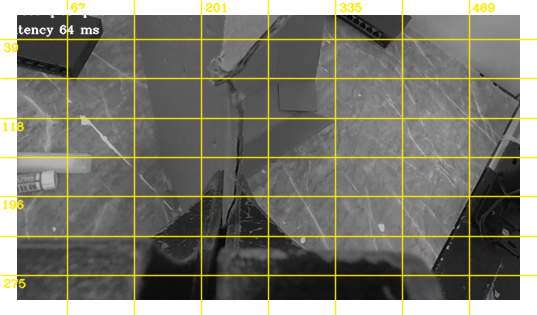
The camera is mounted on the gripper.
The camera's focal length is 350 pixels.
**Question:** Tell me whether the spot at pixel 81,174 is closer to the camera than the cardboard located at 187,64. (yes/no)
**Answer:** No

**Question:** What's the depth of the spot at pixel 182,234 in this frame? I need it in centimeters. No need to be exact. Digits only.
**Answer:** 8

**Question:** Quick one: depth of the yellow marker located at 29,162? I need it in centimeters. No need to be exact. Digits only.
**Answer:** 35

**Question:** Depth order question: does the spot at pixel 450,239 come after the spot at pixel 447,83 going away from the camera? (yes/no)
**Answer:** No

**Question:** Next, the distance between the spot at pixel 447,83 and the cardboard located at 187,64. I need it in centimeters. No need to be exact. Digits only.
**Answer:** 59

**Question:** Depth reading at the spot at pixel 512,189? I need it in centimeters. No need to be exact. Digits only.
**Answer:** 50

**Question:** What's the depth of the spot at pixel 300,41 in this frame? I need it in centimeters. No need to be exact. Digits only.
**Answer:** 47

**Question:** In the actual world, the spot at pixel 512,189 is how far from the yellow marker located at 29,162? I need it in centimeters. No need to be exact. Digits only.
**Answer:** 60

